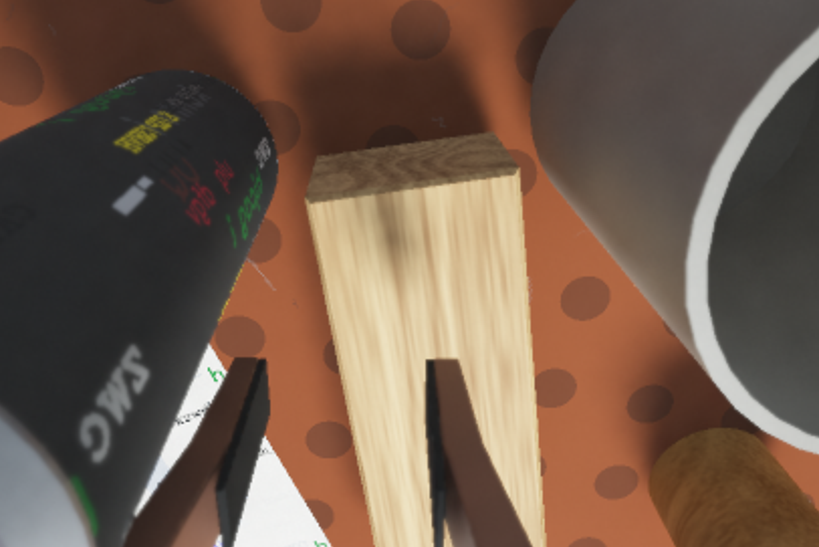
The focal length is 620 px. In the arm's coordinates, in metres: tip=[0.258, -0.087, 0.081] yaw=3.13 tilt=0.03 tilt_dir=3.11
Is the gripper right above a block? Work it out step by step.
Block: pixel (412, 301)
Going straight down, the gripper lands at: (350, 325)
Error right in the image ≈ 0.016 m
Error up in the image ≈ 0.007 m
Image right, in the arm's axes = (cos(yaw), sin(yaw)) = (cos(3.13), sin(3.13)) = (-1.000, 0.012)
Image up, in the arm's axes = (-sin(yaw), cos(yaw)) = (-0.012, -1.000)
Move = error right * image right + error up * image up = 0.016 * (-1.000, 0.012) + 0.007 * (-0.012, -1.000) = (-0.016, -0.007) m
Goal = tip + move = (0.258, -0.087) + (-0.016, -0.007) = (0.242, -0.094) m
Distance to move = sqrt((-0.016)^2 + (-0.007)^2) = 0.017 m
Lined up (within 0.02 m)? 0.017 < 0.02, so yes
